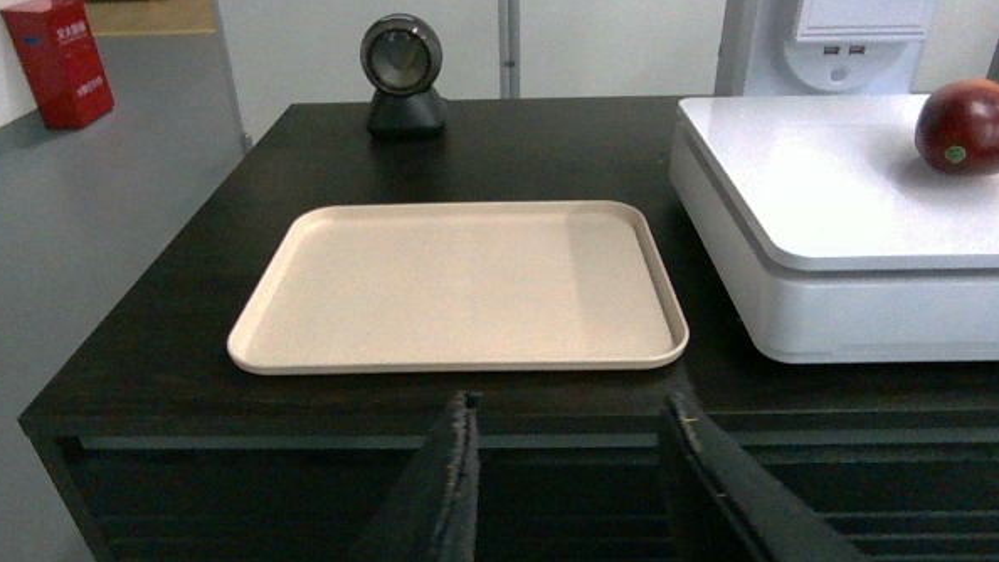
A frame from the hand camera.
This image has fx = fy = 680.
**How far across, left or right, is the beige tray at (453, 283) from the jaws? Roughly is fine. Reply in plain English.**
Just about 45 millimeters to the left.

**Tell me whether the jaws would still fall short of the beige tray at (453, 283) once pushed 800 millimeters along their axis. Yes or no?**
no

